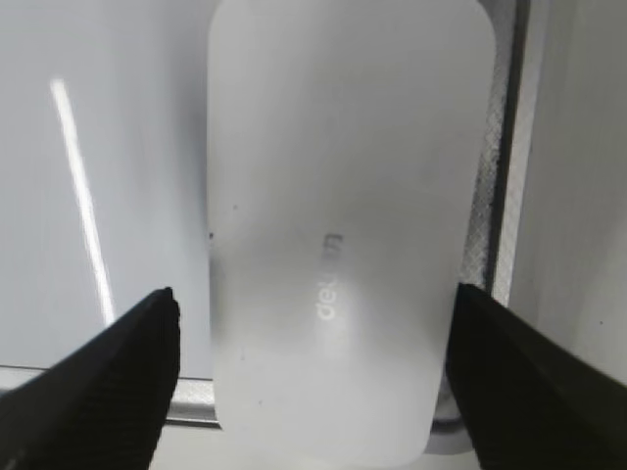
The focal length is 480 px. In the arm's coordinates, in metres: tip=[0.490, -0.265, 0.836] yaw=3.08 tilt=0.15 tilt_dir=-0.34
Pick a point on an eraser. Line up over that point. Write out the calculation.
Eraser: at (342, 225)
Where the gripper would land: (311, 318)
Offset right in the picture ≈ 0.007 m
Offset up in the picture ≈ 0.028 m
Picture right, in the arm's axes = (cos(yaw), sin(yaw)) = (cos(3.08), sin(3.08)) = (-0.998, 0.062)
Picture up, in the arm's axes = (-sin(yaw), cos(yaw)) = (-0.062, -0.998)
Move = offset right · picture right + offset up · picture up = 0.007 · (-0.998, 0.062) + 0.028 · (-0.062, -0.998) = (-0.009, -0.028) m
Target = tip + move = (0.490, -0.265) + (-0.009, -0.028) = (0.481, -0.293) m
Length of the move = √((-0.009)² + (-0.028)²) = 0.029 m
Lined up to begin with (within 0.02 m)? 0.029 ≥ 0.02, so no
